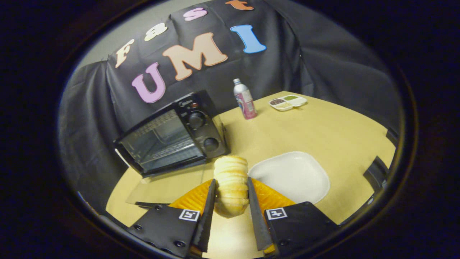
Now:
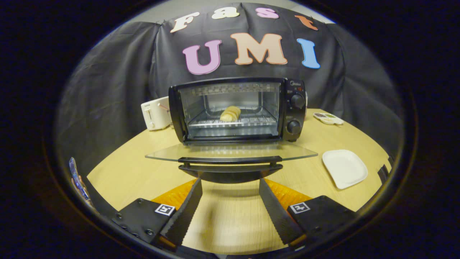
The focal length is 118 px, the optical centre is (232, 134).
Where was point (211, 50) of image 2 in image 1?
[153, 75]
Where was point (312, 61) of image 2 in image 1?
[254, 45]
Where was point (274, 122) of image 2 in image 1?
[194, 144]
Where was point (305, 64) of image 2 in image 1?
[247, 51]
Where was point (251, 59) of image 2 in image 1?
[189, 70]
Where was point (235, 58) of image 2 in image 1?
[175, 75]
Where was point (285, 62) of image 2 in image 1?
[225, 57]
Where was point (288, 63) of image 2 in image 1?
[229, 58]
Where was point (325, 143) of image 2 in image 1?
[270, 146]
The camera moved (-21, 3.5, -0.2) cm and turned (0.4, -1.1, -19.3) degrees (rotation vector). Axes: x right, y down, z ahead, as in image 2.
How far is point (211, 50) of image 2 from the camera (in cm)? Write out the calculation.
In image 1: (153, 75)
Lens distortion: too large to triangulate
Depth ≈ 59.1 cm
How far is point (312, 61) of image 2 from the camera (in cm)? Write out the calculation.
In image 1: (254, 45)
Lens distortion: too large to triangulate
Depth ≈ 52.2 cm
